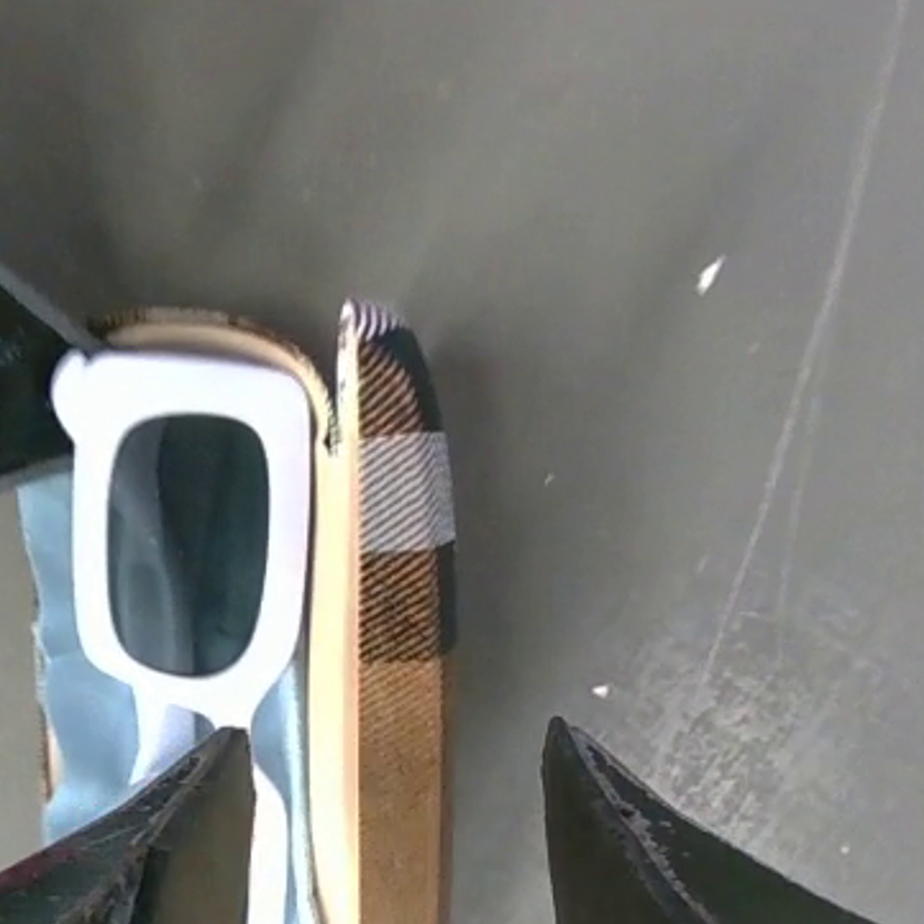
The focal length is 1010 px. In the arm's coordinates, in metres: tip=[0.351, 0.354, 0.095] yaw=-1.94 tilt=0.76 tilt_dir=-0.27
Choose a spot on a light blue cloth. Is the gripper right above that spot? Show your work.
Light blue cloth: pixel (85, 702)
Where the gripper would land: (403, 736)
Offset right in the image ~ -0.068 m
Offset up in the image ~ -0.005 m (measured parallel to the ground, though from here the point appears above the landing spot)
Image right, in the arm's axes = (cos(yaw), sin(yaw)) = (cos(-1.94), sin(-1.94)) = (-0.361, -0.933)
Image up, in the arm's axes = (-sin(yaw), cos(yaw)) = (0.933, -0.361)
Move = offset right * image right + offset up * image up = -0.068 * (-0.361, -0.933) + (-0.005) * (0.933, -0.361) = (0.020, 0.065) m
Goal = tip + move = (0.351, 0.354) + (0.020, 0.065) = (0.371, 0.419) m
Length of the move = sqrt(0.020**2 + 0.065**2) = 0.068 m
Lined up (within 0.02 m)? 0.068 >= 0.02, so no
